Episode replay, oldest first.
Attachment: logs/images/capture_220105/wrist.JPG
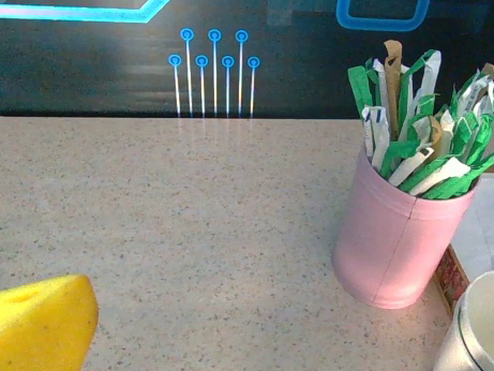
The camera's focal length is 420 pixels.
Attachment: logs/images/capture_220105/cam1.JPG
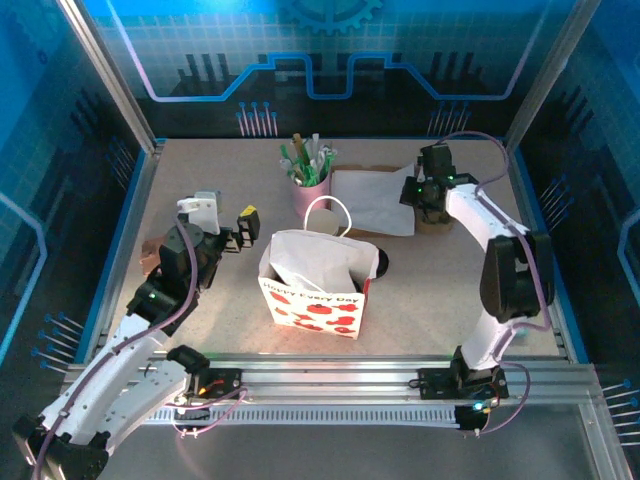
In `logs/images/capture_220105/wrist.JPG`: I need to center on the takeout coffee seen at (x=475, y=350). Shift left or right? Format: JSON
{"estimate": "right"}
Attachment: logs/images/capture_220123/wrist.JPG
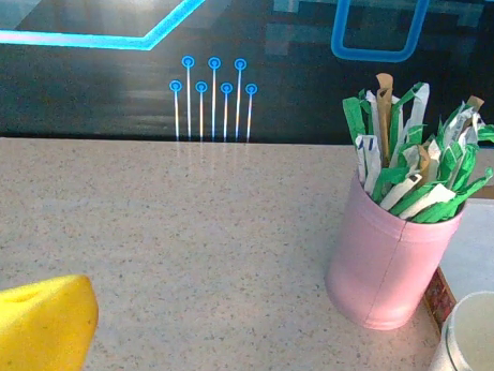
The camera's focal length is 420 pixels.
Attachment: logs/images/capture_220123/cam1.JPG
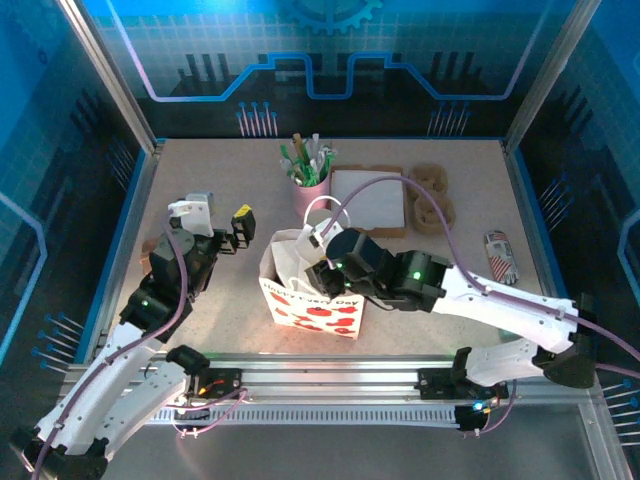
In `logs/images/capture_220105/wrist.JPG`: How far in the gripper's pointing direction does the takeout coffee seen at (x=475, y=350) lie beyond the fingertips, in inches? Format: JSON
{"estimate_in": 4.3}
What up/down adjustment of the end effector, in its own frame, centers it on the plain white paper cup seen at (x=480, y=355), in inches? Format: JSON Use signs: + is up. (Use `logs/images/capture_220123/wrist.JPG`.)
{"up_in": -9.5}
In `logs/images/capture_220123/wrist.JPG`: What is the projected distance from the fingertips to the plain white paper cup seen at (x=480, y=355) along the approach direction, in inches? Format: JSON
{"estimate_in": 6.6}
